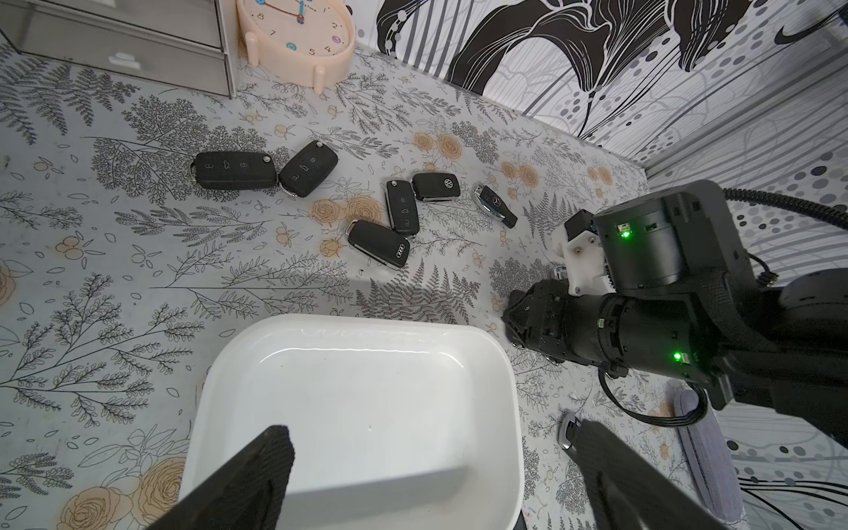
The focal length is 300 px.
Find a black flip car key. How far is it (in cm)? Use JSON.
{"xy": [399, 188], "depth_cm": 35.4}
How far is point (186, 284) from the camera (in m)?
0.251
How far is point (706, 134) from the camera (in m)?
0.633
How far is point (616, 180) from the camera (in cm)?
61.2
